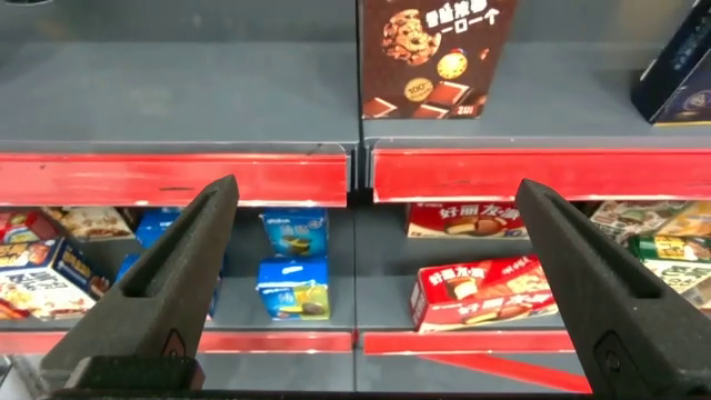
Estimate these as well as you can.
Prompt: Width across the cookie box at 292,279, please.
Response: 10.0 cm

